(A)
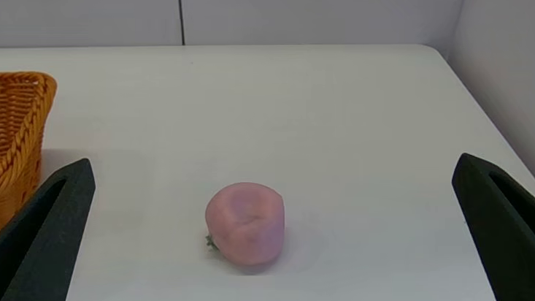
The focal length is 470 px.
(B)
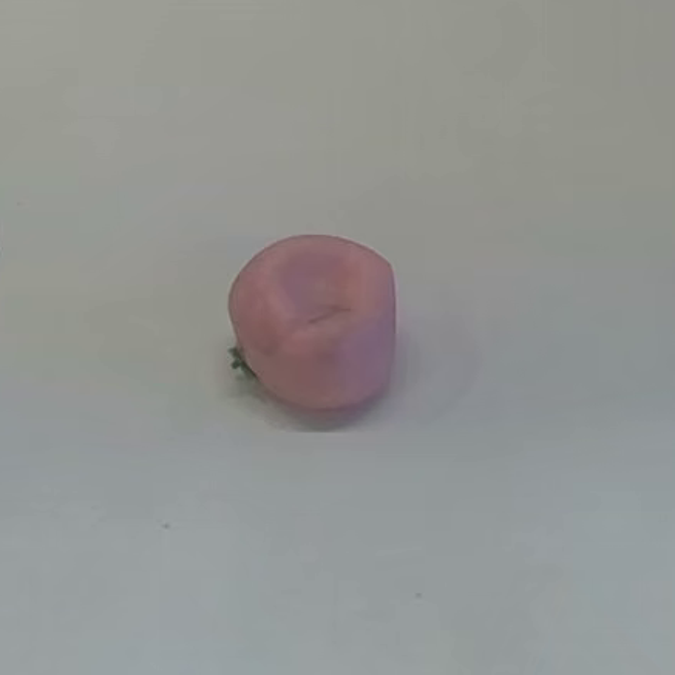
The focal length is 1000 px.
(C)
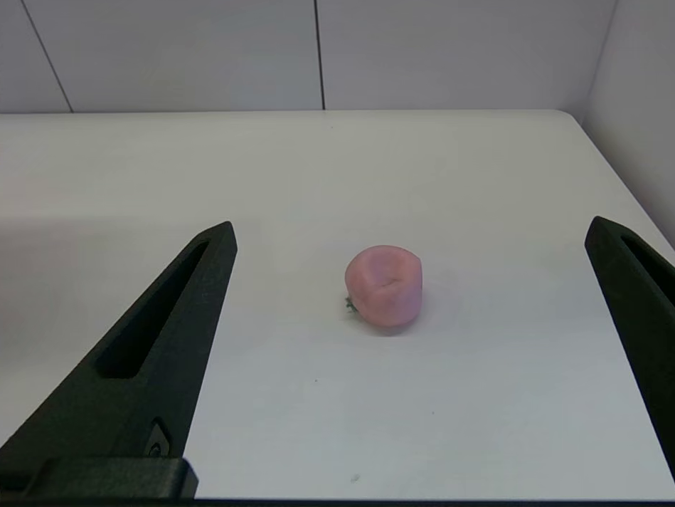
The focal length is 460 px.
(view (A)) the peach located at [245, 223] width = 0.06 m
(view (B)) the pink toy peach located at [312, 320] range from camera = 0.34 m
